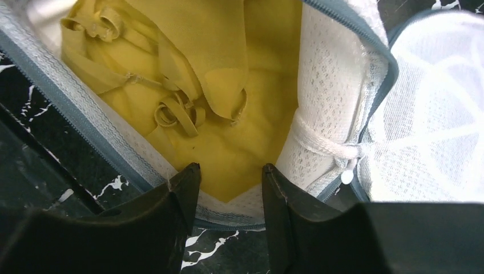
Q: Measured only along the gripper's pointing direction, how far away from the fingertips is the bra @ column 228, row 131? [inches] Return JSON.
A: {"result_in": 0.7}
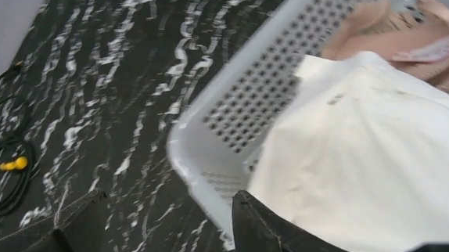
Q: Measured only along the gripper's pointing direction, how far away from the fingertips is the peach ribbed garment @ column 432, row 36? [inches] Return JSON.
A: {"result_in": 7.1}
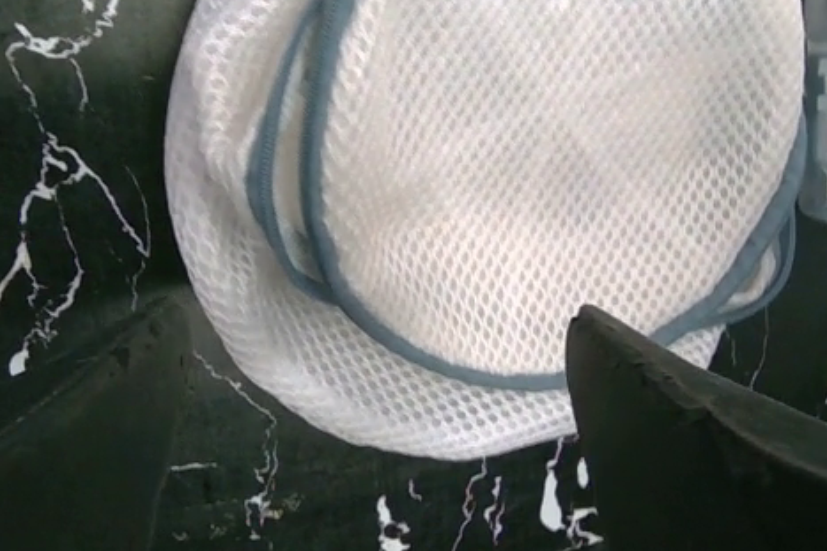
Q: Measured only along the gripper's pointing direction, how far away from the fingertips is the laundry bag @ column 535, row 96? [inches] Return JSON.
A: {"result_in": 3.0}
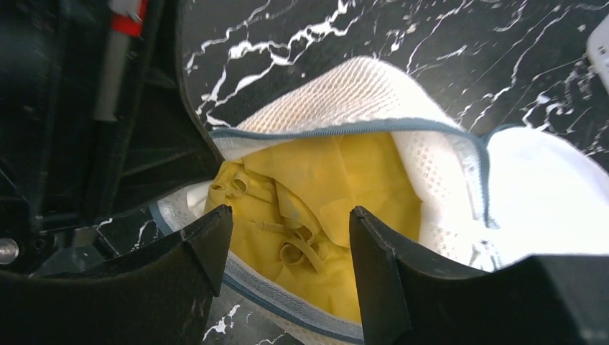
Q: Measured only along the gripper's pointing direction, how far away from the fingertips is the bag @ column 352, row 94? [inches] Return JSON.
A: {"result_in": 2.6}
